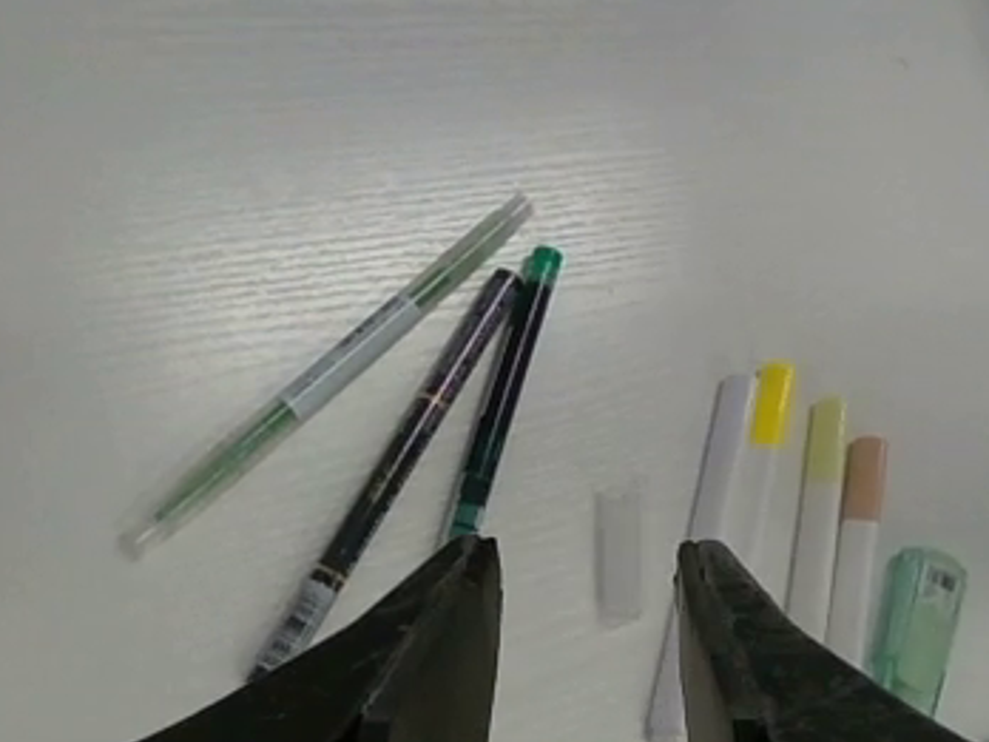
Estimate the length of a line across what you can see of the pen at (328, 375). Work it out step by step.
Physical size ≈ 15.4 cm
Edges: (126, 547), (529, 205)
Size in the image = √((529 − 126)² + (547 − 205)²) = 529 px
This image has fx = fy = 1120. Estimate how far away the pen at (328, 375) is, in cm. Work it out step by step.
Depth = focal length × physical size / size in the image = 1120 × 15.4 / 529 = 32.6 cm
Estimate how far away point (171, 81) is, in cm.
31.0
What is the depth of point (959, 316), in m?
0.424
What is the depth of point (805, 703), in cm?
8.8
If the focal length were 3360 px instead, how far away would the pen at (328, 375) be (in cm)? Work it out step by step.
Depth = focal length × physical size / size in the image = 3360 × 15.4 / 529 = 97.8 cm
